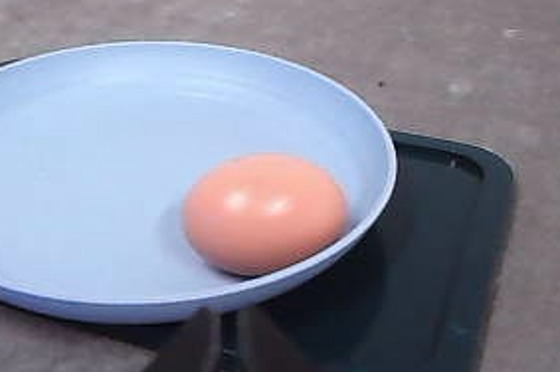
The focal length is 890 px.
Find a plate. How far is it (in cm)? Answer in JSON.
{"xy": [42, 179], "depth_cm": 37.7}
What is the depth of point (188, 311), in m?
0.28
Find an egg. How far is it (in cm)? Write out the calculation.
Position in the image: (262, 210)
Opposite edges: (186, 237), (338, 186)
Size in the image = sqrt((338 - 186)**2 + (237 - 186)**2) = 160 px
Actual size ~ 5.7 cm
Depth = focal length * actual size / size in the image = 890 * 5.7 / 160 = 31.7 cm
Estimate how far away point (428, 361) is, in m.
0.29
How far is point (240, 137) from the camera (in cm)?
40.6
